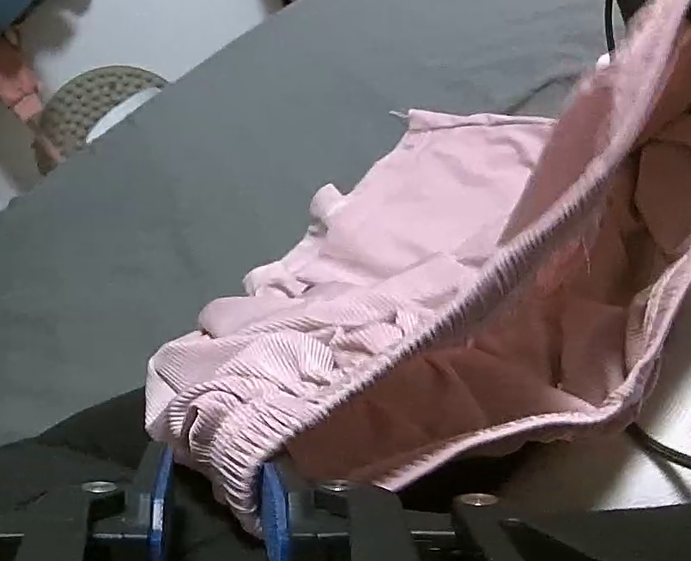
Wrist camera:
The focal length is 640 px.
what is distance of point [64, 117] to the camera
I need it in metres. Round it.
1.84 m from the camera.
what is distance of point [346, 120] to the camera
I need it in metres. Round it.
0.62 m from the camera.
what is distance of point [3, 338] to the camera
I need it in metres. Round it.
0.63 m from the camera.
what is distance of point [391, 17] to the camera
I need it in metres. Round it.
0.75 m from the camera.
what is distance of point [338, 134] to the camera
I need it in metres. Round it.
0.61 m from the camera.
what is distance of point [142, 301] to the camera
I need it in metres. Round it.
0.56 m from the camera.
